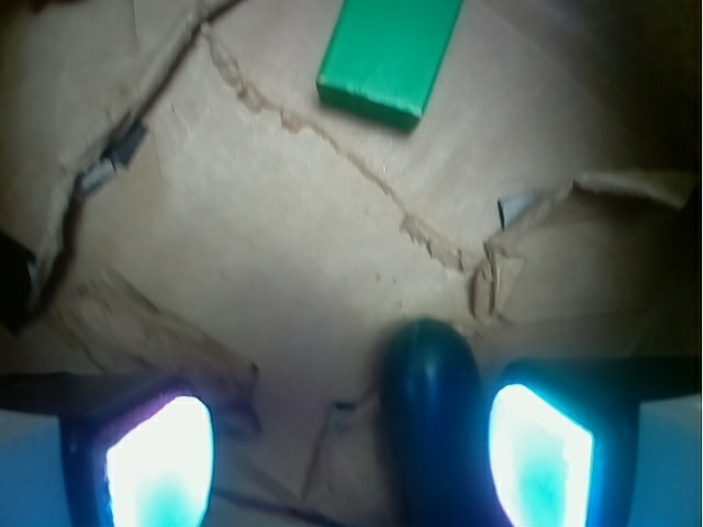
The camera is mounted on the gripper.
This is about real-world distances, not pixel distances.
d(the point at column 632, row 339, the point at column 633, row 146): 2 inches.
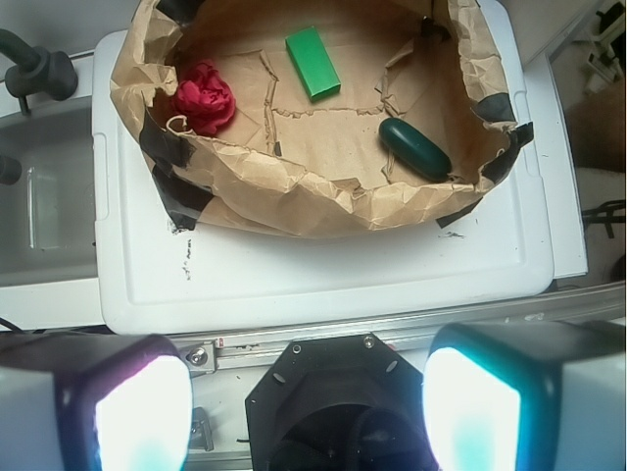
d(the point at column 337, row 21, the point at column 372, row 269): 9 inches.
